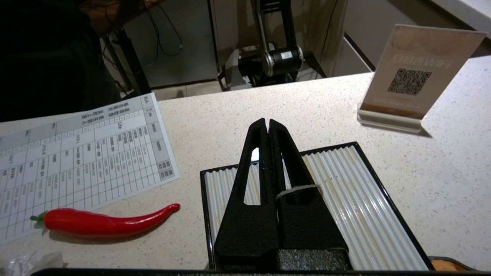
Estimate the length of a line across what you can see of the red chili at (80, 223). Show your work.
True size ~ 17.1 cm
Endpoints: (34, 226), (165, 220)
Apparent size = sqrt((165 - 34)**2 + (226 - 220)**2) = 131 px
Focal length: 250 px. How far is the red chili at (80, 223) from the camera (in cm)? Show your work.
Distance = focal length * true size / apparent size = 250 * 17.1 / 131 = 32.6 cm
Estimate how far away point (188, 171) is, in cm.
36.4
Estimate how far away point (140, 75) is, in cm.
135.7
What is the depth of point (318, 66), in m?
1.727
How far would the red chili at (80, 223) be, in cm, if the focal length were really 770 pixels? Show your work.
Distance = focal length * true size / apparent size = 770 * 17.1 / 131 = 100.5 cm
